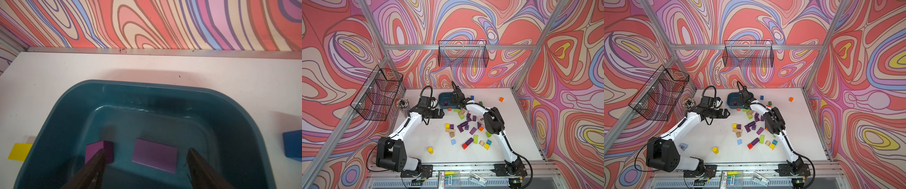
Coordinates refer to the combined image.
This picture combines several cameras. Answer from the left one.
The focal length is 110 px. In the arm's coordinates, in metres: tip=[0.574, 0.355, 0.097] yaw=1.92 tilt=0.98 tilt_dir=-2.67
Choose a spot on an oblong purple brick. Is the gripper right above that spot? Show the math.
Oblong purple brick: pixel (154, 155)
Going straight down, the gripper lands at: (153, 155)
Error right in the image: about 0.001 m
Error up in the image: about 0.001 m
Image right, in the arm's axes = (cos(yaw), sin(yaw)) = (cos(1.92), sin(1.92)) = (-0.342, 0.940)
Image up, in the arm's axes = (-sin(yaw), cos(yaw)) = (-0.940, -0.342)
Move = error right * image right + error up * image up = 0.001 * (-0.342, 0.940) + 0.001 * (-0.940, -0.342) = (-0.001, 0.001) m
New position = tip + move = (0.574, 0.355) + (-0.001, 0.001) = (0.573, 0.356) m
Length of the move = sqrt((-0.001)^2 + 0.001^2) = 0.001 m
Lined up (within 0.02 m)? 0.001 < 0.02, so yes
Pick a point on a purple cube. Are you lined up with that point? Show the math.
Purple cube: pixel (92, 150)
Going straight down, the gripper lands at: (153, 155)
Error right in the image: about -0.087 m
Error up in the image: about 0.005 m
Image right, in the arm's axes = (cos(yaw), sin(yaw)) = (cos(1.92), sin(1.92)) = (-0.342, 0.940)
Image up, in the arm's axes = (-sin(yaw), cos(yaw)) = (-0.940, -0.342)
Move = error right * image right + error up * image up = -0.087 * (-0.342, 0.940) + 0.005 * (-0.940, -0.342) = (0.025, -0.083) m
New position = tip + move = (0.574, 0.355) + (0.025, -0.083) = (0.599, 0.272) m
Length of the move = sqrt(0.025^2 + (-0.083)^2) = 0.087 m
Lined up (within 0.02 m)? 0.087 >= 0.02, so no
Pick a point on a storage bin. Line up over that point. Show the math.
Storage bin: pixel (163, 91)
Going straight down, the gripper lands at: (153, 155)
Error right in the image: about 0.019 m
Error up in the image: about 0.069 m
Image right, in the arm's axes = (cos(yaw), sin(yaw)) = (cos(1.92), sin(1.92)) = (-0.342, 0.940)
Image up, in the arm's axes = (-sin(yaw), cos(yaw)) = (-0.940, -0.342)
Move = error right * image right + error up * image up = 0.019 * (-0.342, 0.940) + 0.069 * (-0.940, -0.342) = (-0.071, -0.006) m
New position = tip + move = (0.574, 0.355) + (-0.071, -0.006) = (0.503, 0.349) m
Length of the move = sqrt((-0.071)^2 + (-0.006)^2) = 0.071 m
Already lined up (within 0.02 m)? 0.071 >= 0.02, so no
